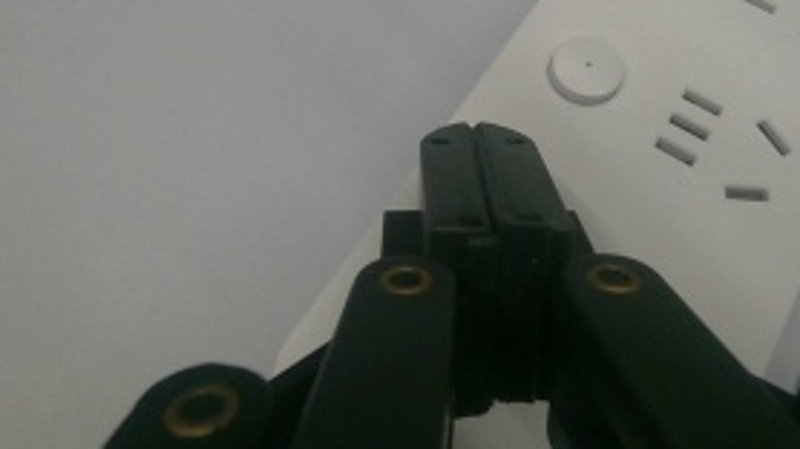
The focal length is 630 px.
the round button near (585, 73) real width	1.4cm
